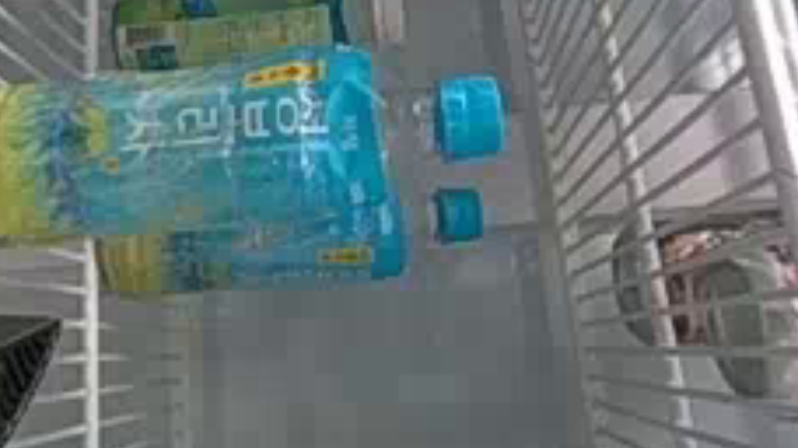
The span of the cap at (467, 96) from edge to edge is 2.5 centimeters.
From where the picture was taken, the cap at (467, 96) is about 27.6 centimeters away.
